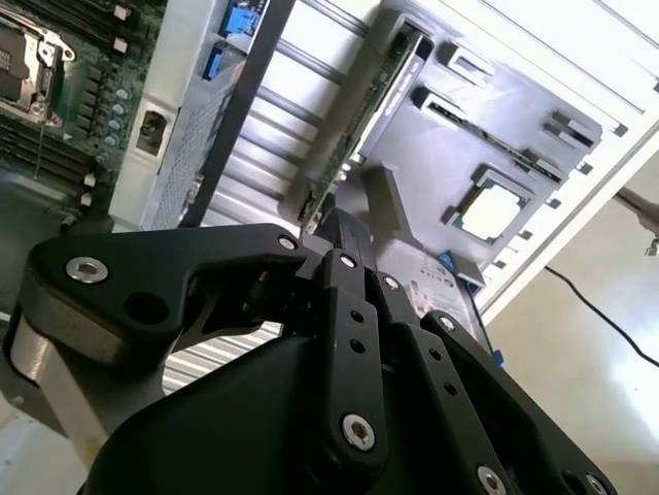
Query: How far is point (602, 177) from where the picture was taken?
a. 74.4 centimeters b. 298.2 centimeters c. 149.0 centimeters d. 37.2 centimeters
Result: d. 37.2 centimeters
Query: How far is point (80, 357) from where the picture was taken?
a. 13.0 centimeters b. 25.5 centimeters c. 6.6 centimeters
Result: c. 6.6 centimeters
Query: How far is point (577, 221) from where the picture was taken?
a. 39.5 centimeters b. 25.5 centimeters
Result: a. 39.5 centimeters
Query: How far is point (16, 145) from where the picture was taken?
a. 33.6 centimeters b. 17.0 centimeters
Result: a. 33.6 centimeters
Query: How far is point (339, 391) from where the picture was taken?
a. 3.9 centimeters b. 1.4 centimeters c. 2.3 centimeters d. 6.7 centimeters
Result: d. 6.7 centimeters
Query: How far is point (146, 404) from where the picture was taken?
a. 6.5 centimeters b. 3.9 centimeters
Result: a. 6.5 centimeters
